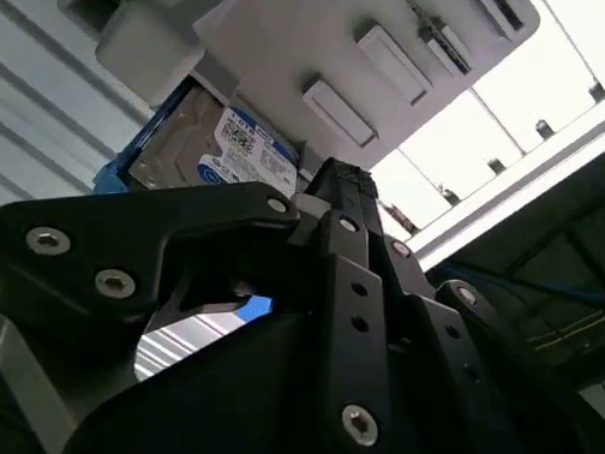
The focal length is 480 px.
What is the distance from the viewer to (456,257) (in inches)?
53.81

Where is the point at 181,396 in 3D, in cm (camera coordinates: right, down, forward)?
(-1.6, 2.3, 6.5)

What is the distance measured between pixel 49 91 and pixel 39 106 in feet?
0.05

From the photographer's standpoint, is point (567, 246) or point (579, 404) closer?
point (579, 404)

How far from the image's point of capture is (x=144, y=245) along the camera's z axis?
0.08 m

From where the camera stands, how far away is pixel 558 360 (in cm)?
152.7

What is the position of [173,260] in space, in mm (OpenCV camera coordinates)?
(-24, 6, 91)

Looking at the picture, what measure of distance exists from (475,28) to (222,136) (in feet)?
0.55

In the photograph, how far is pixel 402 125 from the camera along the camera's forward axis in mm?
321

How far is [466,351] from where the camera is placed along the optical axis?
89 mm

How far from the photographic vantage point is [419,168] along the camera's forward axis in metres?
0.35

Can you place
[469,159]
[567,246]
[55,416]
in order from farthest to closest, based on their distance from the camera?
1. [567,246]
2. [469,159]
3. [55,416]

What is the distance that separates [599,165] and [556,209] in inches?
6.04

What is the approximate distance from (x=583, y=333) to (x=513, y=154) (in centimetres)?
137.4

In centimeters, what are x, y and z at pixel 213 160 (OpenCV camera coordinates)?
(-4.4, -3.3, 23.5)

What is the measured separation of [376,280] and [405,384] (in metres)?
0.02

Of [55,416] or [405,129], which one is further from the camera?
[405,129]

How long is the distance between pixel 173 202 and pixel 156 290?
2.6 cm

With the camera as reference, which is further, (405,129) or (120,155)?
(405,129)

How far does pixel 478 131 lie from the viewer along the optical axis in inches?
13.06

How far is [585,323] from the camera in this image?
4.673 feet

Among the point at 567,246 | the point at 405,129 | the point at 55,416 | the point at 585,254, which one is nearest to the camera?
the point at 55,416

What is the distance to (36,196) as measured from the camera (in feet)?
1.23
